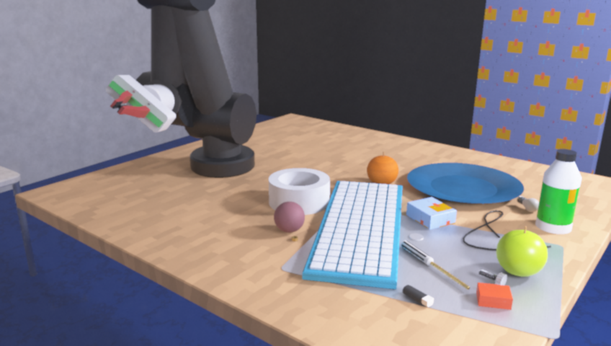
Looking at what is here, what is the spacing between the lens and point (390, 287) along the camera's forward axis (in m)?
0.729

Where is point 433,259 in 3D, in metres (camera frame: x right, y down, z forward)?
(0.188, 0.127, 0.790)

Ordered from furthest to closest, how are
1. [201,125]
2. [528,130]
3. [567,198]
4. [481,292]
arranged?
[528,130] → [201,125] → [567,198] → [481,292]

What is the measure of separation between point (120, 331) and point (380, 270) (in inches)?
59.53

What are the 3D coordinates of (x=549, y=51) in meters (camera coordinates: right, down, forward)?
(0.914, -0.455, 2.019)

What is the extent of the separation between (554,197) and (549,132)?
1.353 m

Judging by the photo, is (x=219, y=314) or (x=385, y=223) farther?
(x=385, y=223)

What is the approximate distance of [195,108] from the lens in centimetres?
111.3

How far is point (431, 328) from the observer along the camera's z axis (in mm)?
653

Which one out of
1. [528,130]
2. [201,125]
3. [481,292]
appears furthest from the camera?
[528,130]

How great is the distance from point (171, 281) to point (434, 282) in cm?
37.0

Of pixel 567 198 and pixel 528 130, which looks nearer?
pixel 567 198

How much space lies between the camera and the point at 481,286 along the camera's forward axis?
2.324 ft

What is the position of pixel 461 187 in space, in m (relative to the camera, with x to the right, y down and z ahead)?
(0.311, 0.028, 1.075)

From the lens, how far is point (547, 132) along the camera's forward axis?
82.81 inches

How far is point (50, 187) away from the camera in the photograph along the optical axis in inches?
42.44

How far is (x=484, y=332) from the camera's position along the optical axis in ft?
2.116

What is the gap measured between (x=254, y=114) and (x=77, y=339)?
1.257m

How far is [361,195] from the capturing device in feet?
3.266

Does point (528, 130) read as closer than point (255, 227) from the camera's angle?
No

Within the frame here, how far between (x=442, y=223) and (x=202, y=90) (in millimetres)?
522

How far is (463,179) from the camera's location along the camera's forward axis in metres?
1.117

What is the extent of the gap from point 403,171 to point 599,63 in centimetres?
119.5
